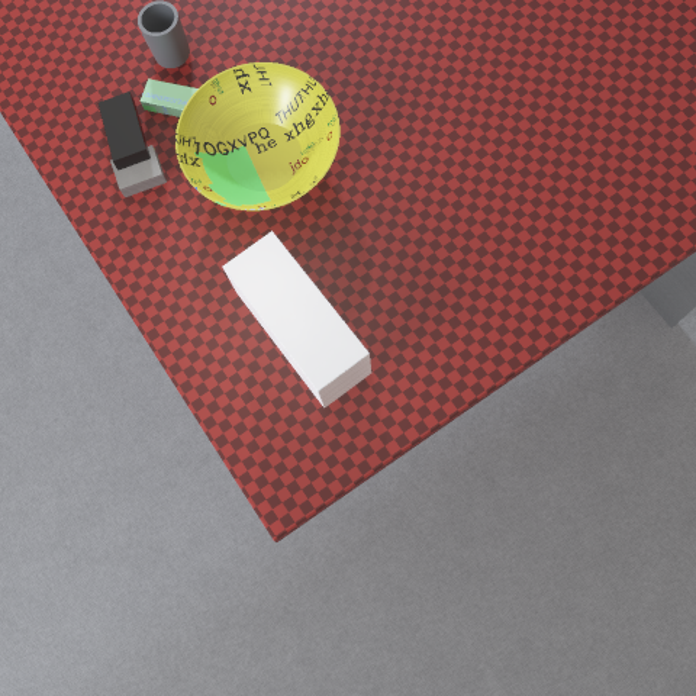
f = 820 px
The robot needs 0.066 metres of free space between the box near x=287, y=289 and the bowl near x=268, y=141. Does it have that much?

No

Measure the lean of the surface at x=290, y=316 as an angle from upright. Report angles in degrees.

90°

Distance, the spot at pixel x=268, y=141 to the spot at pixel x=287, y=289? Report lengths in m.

0.242 metres

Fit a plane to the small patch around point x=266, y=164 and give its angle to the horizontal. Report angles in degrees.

0°

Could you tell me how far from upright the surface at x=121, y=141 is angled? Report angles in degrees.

75°

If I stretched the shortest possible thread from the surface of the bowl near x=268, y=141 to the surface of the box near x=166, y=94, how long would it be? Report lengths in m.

0.027 metres

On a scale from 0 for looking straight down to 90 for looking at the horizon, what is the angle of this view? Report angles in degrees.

16°

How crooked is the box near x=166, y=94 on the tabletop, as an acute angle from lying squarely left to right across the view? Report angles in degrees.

15°

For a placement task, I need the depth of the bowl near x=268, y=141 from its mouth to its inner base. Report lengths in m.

0.054 metres

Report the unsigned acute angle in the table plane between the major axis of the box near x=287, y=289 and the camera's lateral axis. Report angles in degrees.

53°

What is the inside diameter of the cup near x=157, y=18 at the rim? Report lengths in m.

0.042 metres

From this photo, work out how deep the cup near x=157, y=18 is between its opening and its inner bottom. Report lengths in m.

0.067 metres

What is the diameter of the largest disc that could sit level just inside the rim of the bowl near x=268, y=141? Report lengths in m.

0.192 metres

